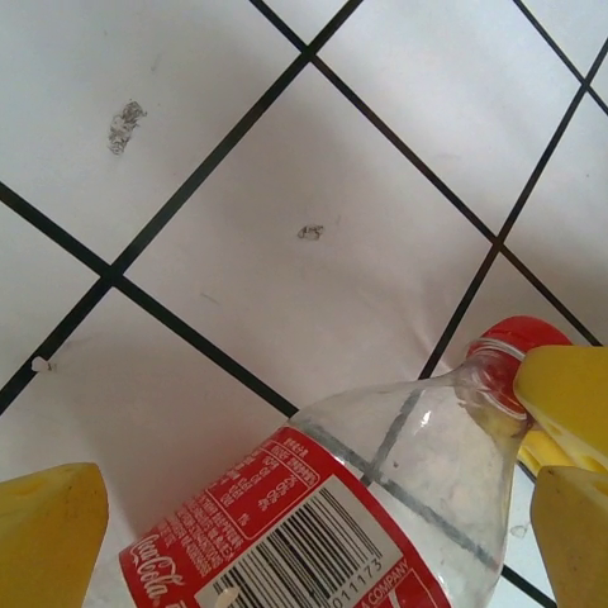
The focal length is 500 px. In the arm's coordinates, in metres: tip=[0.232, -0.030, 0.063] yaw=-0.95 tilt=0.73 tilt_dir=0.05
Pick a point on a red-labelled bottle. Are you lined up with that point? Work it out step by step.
Red-labelled bottle: pixel (279, 525)
Spot straight below the gripper: (319, 489)
Offset right in the image: about -0.008 m
Offset up in the image: about -0.006 m
Image right, in the arm's axes = (cos(yaw), sin(yaw)) = (cos(-0.95), sin(-0.95)) = (0.582, -0.813)
Image up, in the arm's axes = (-sin(yaw), cos(yaw)) = (0.813, 0.582)
Move = offset right * image right + offset up * image up = -0.008 * (0.582, -0.813) + (-0.006) * (0.813, 0.582) = (-0.010, 0.003) m
Target = tip + move = (0.232, -0.030) + (-0.010, 0.003) = (0.222, -0.027) m
Distance to move = sqrt((-0.010)^2 + 0.003^2) = 0.010 m
Lined up (within 0.02 m)? 0.010 < 0.02, so yes
